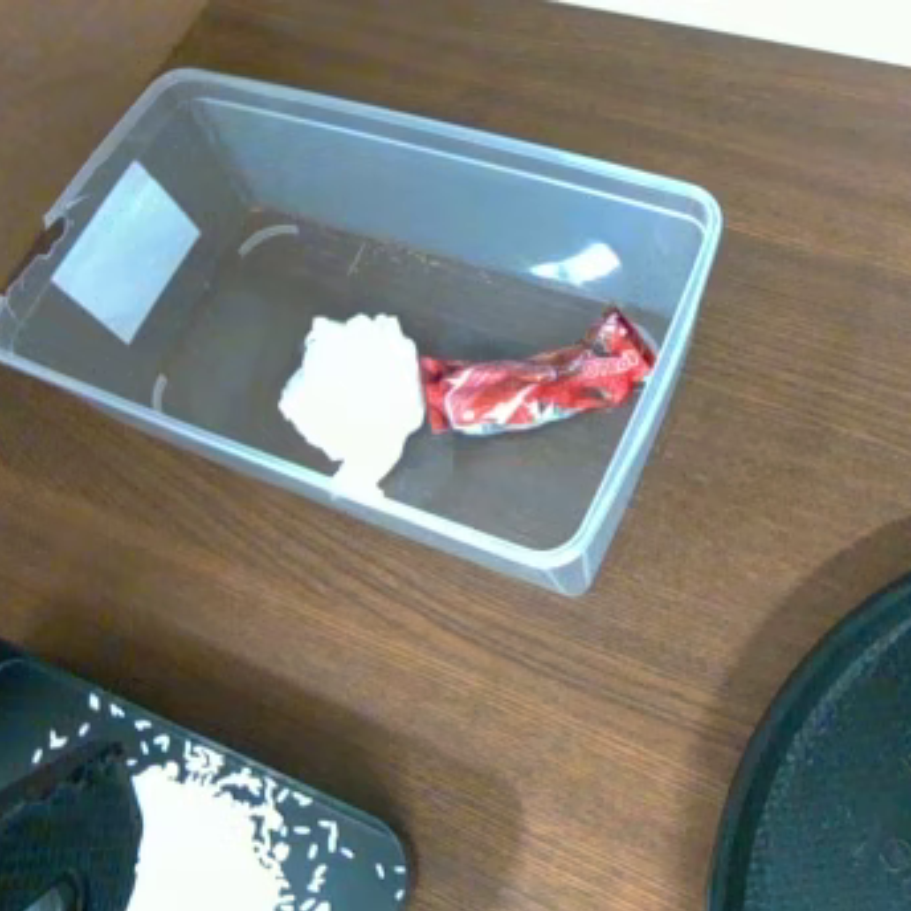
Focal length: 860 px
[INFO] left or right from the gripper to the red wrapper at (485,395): Left
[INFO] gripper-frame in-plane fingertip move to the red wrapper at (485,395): Left 4 centimetres and down 8 centimetres
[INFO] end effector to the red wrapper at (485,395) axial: 34 centimetres
